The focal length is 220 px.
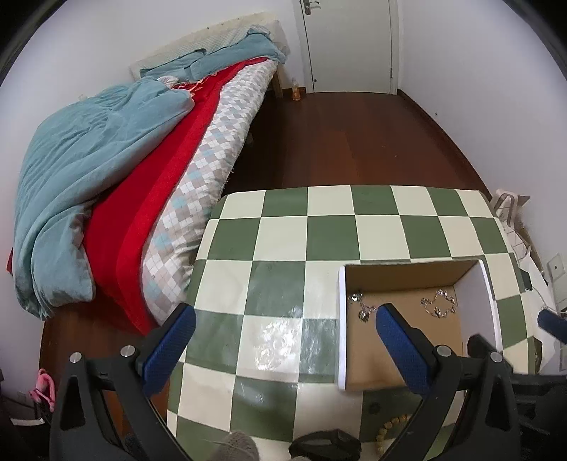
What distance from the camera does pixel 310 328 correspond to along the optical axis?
240 millimetres

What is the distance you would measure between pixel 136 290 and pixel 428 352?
0.38 meters

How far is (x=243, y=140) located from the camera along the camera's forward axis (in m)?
0.60

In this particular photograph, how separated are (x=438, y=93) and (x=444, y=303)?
1.59m

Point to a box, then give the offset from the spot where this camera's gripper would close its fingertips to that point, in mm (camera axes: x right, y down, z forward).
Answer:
[369,354], offset (96, 95, 79)

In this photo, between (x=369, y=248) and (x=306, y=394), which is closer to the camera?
(x=306, y=394)

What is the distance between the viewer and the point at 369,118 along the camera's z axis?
1.34 m

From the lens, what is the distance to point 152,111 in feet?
1.56

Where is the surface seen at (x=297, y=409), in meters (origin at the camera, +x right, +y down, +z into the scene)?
(0.014, 0.186, 0.187)

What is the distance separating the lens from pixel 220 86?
0.78m

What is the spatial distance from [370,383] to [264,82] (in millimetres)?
1273

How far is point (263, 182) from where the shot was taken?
1.05 m

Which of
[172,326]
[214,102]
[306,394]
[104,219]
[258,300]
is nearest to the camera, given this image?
[172,326]

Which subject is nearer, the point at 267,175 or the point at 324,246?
the point at 324,246

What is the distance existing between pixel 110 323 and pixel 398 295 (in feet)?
2.37

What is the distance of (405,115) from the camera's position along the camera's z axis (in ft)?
4.41

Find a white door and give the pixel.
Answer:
(349, 43)

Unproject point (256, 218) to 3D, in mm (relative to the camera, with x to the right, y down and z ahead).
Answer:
(-46, -35, 347)

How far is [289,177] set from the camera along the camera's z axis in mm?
1050
